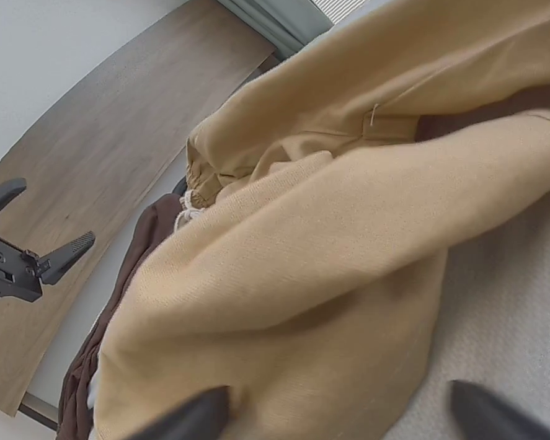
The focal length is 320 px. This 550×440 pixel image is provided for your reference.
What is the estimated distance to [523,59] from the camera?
7.8 cm

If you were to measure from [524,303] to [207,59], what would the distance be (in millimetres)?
1259

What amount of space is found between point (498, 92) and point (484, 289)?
0.069m

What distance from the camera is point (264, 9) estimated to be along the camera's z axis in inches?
44.27

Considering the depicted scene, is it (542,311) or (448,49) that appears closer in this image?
(542,311)

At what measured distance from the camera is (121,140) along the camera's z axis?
0.925m

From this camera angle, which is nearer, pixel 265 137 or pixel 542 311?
pixel 542 311

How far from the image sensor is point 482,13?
0.272ft

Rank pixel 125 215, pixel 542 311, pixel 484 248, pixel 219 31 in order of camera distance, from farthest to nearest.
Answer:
1. pixel 219 31
2. pixel 125 215
3. pixel 484 248
4. pixel 542 311

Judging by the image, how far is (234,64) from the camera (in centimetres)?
116.9

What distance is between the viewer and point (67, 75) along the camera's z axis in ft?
3.030

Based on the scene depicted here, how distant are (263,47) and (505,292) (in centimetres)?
137.9

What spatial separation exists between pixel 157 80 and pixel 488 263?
114.3cm

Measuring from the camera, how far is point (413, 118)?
123mm

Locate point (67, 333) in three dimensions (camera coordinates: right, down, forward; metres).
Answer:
(-0.549, 0.285, 0.754)

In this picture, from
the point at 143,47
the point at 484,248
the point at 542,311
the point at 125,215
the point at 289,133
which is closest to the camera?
the point at 542,311

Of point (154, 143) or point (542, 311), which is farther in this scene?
point (154, 143)

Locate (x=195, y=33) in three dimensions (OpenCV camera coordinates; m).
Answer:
(-0.320, -0.697, 1.121)

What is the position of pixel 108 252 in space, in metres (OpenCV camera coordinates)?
(-0.463, 0.087, 0.858)

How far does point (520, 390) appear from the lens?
61 mm

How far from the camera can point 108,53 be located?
3.311ft

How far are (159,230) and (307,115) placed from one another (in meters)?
0.379

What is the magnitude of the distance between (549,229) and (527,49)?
0.060m
